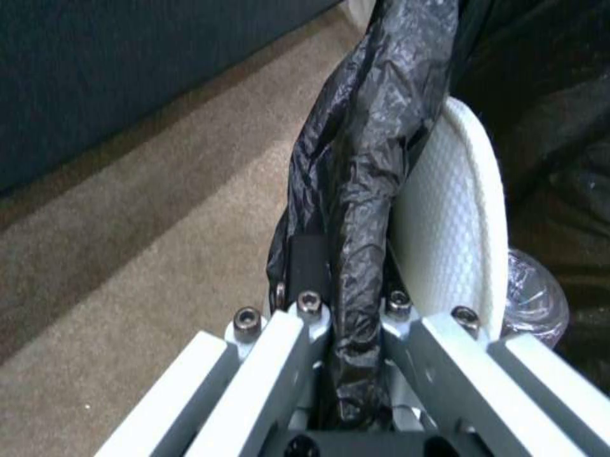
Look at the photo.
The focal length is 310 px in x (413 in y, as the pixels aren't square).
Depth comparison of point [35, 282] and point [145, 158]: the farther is point [145, 158].
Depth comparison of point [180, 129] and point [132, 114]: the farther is point [180, 129].
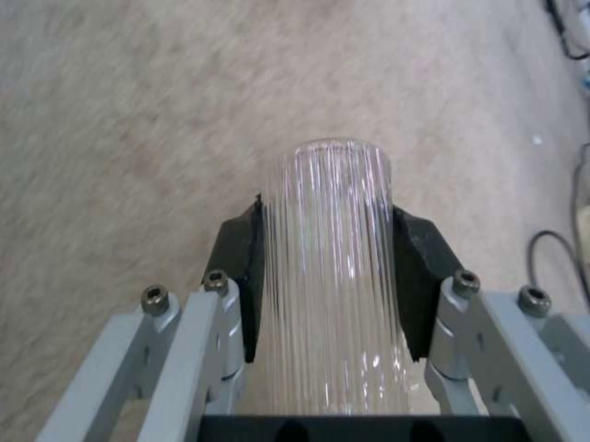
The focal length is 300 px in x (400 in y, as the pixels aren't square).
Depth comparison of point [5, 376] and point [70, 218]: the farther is point [70, 218].
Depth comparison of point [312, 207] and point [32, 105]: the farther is point [32, 105].
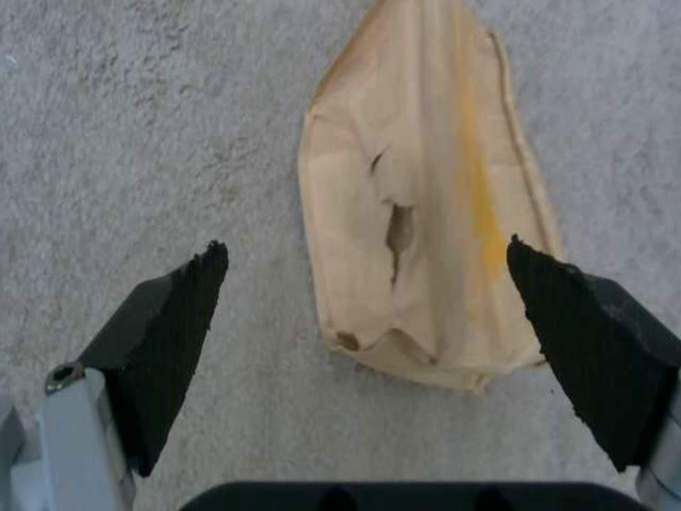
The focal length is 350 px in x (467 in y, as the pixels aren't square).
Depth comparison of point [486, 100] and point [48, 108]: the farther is point [48, 108].
